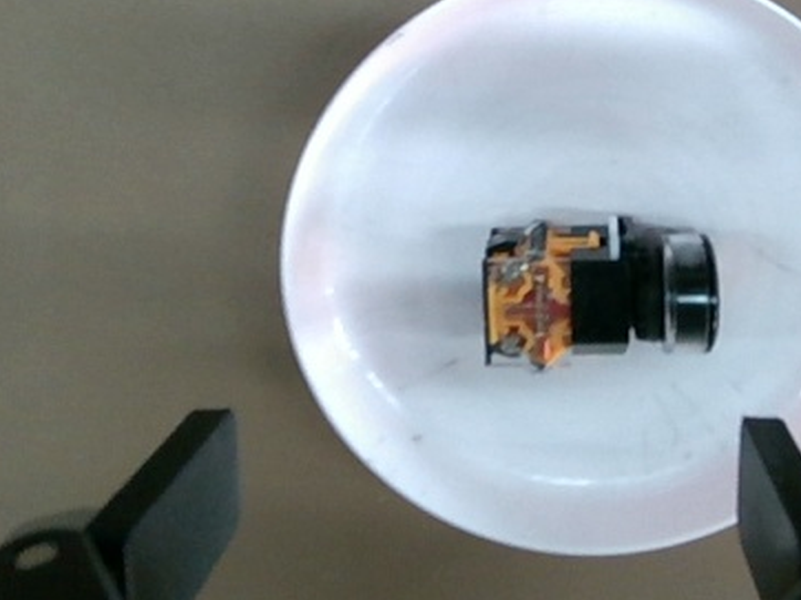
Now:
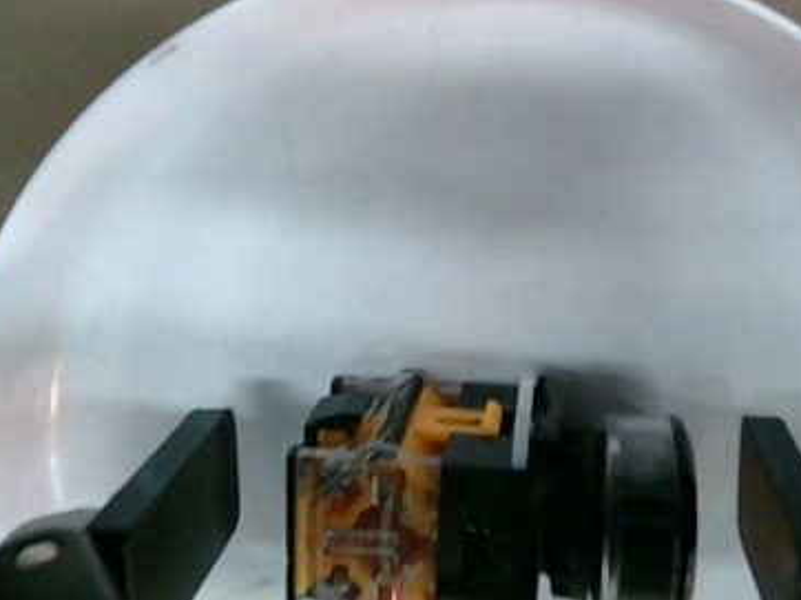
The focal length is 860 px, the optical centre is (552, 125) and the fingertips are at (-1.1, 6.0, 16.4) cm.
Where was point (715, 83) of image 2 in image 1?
[715, 32]
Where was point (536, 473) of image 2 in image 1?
[625, 264]
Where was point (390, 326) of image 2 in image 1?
[523, 193]
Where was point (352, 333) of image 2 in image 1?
[500, 198]
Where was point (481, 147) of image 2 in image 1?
[573, 81]
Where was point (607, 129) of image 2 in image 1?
[650, 66]
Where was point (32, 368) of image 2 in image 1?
[313, 234]
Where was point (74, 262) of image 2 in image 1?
[333, 169]
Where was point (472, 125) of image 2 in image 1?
[567, 68]
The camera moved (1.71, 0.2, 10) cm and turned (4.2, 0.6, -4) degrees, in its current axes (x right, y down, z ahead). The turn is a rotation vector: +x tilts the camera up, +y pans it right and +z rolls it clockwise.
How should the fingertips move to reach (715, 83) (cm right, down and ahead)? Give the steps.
In image 1: (715, 32)
Lens distortion: small
With the camera's turn undone = (715, 32) rotated by (-4.2, -0.6, 4) degrees = (709, 107)
Shift in y = 107 - 83 = 24 px
Pixels from centre = 107 - 125 = -18 px
Depth = (focal length · move down - pixels from centre · move ahead) / shift = (860 · 0.2 - (-18) · 10) / 24 = (172 - (-180)) / 24 = 352 / 24 = 14.7 cm
Right of the camera = (x - centre x) · depth / focal length = (715 - 552) · 14.7 / 860 = 2.8 cm
Down from the camera = (y - centre y) · depth / focal length = (83 - 125) · 14.7 / 860 = -0.7 cm
Offset = (right, down, depth) - fingertips = (2.8, -0.7, 14.7) - (-1.1, 6.0, 16.4) = (3.9, -6.7, -1.7) cm
Between the fingers? no
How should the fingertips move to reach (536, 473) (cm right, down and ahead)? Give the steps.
In image 1: (625, 264)
Lens distortion: small
With the camera's turn undone = (625, 264) rotated by (-4.2, -0.6, 4) degrees = (605, 334)
Shift in y = 334 - 473 = -139 px
Pixels from centre = 334 - 125 = 209 px
Depth = (focal length · move down - pixels from centre · move ahead) / shift = (860 · 0.2 - 209 · 10) / (-139) = (172 - 2090) / (-139) = -1918 / (-139) = 13.8 cm
Right of the camera = (x - centre x) · depth / focal length = (536 - 552) · 13.8 / 860 = -0.3 cm
Down from the camera = (y - centre y) · depth / focal length = (473 - 125) · 13.8 / 860 = 5.6 cm
Offset = (right, down, depth) - fingertips = (-0.3, 5.6, 13.8) - (-1.1, 6.0, 16.4) = (0.8, -0.4, -2.6) cm
Between the fingers? maybe
